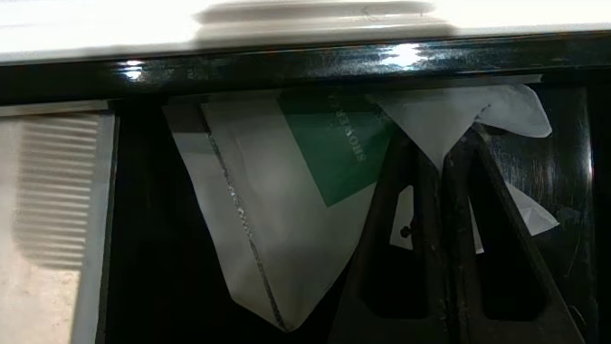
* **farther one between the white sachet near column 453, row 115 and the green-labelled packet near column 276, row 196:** the green-labelled packet
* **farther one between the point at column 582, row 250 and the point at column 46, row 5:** the point at column 582, row 250
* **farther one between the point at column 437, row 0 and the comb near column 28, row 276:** the comb near column 28, row 276
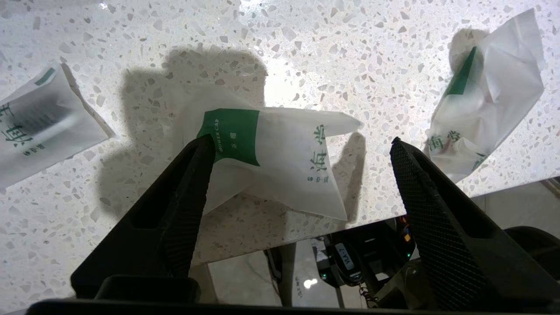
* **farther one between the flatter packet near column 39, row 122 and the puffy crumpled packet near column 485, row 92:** the puffy crumpled packet
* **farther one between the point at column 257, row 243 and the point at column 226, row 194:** the point at column 257, row 243
